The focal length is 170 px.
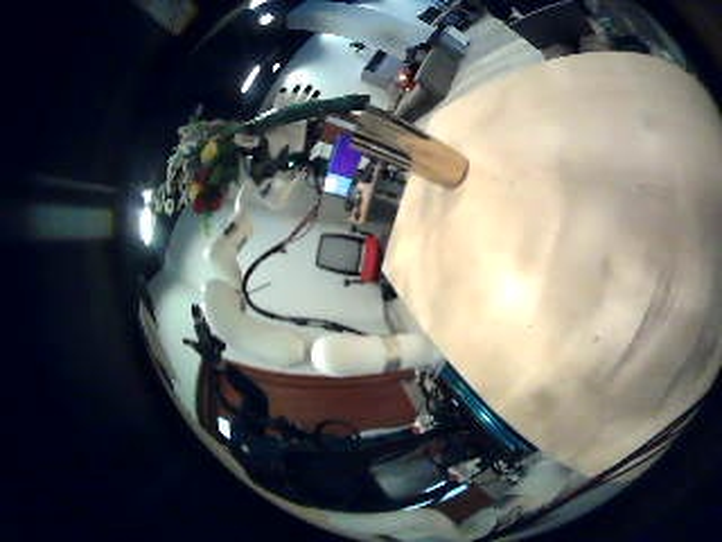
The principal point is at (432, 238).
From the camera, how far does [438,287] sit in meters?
0.410

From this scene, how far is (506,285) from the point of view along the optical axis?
0.885 feet

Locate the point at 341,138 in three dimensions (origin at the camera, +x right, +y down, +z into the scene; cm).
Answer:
(-96.2, -104.1, 146.5)

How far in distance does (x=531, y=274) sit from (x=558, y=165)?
0.185m

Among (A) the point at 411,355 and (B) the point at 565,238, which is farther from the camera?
(A) the point at 411,355

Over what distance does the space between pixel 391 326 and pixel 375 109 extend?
2.194 m

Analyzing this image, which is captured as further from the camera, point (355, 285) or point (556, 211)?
point (355, 285)

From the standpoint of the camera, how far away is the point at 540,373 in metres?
0.180

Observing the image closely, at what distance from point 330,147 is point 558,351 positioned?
3.877 meters

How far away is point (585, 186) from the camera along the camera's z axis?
18.9cm

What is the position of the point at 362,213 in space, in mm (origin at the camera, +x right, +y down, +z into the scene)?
(-577, -203, 1286)

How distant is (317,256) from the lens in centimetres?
156.2

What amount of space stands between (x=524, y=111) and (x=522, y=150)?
108mm

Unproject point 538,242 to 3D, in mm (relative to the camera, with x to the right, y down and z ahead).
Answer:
(164, 6, 241)

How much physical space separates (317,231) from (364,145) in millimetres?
2204

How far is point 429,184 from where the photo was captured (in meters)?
0.554

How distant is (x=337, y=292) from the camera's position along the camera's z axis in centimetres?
180.3

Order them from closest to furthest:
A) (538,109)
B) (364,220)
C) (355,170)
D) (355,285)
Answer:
(538,109)
(364,220)
(355,170)
(355,285)

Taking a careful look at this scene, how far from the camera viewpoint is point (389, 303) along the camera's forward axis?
2.130m

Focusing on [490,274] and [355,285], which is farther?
[355,285]

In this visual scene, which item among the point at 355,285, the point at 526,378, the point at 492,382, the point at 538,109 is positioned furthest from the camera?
the point at 355,285

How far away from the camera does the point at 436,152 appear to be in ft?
1.164

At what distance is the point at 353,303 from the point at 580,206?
220.0cm
